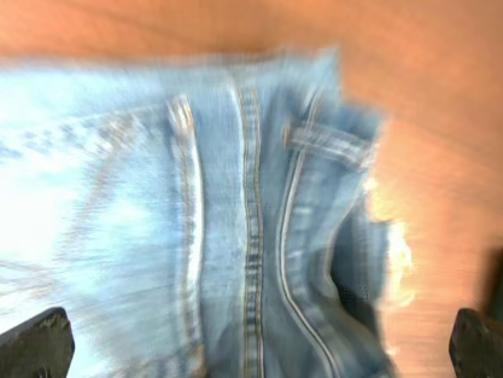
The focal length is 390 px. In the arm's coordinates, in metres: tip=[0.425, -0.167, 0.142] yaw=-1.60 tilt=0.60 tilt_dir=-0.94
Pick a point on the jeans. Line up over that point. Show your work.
Jeans: pixel (141, 190)
Going straight down, the gripper lands at: (139, 220)
Offset right in the picture ≈ 0.001 m
Offset up in the picture ≈ 0.018 m
Picture right, in the arm's axes = (cos(yaw), sin(yaw)) = (cos(-1.60), sin(-1.60)) = (-0.029, -1.000)
Picture up, in the arm's axes = (-sin(yaw), cos(yaw)) = (1.000, -0.029)
Move = offset right × picture right + offset up × picture up = 0.001 × (-0.029, -1.000) + 0.018 × (1.000, -0.029) = (0.018, -0.002) m
Target = tip + move = (0.425, -0.167) + (0.018, -0.002) = (0.443, -0.169) m
Length of the move = √(0.018² + (-0.002)²) = 0.018 m
Lined up before moving (within 0.02 m)? 0.018 < 0.02, so yes
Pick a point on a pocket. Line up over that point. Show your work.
Pocket: pixel (64, 201)
Going straight down, the gripper lands at: (139, 220)
Offset right in the picture ≈ -0.039 m
Offset up in the picture ≈ 0.015 m
Picture right, in the arm's axes = (cos(yaw), sin(yaw)) = (cos(-1.60), sin(-1.60)) = (-0.029, -1.000)
Picture up, in the arm's axes = (-sin(yaw), cos(yaw)) = (1.000, -0.029)
Move = offset right × picture right + offset up × picture up = -0.039 × (-0.029, -1.000) + 0.015 × (1.000, -0.029) = (0.016, 0.039) m
Target = tip + move = (0.425, -0.167) + (0.016, 0.039) = (0.441, -0.128) m
Length of the move = √(0.016² + 0.039²) = 0.042 m
Lined up before moving (within 0.02 m)? 0.042 ≥ 0.02, so no
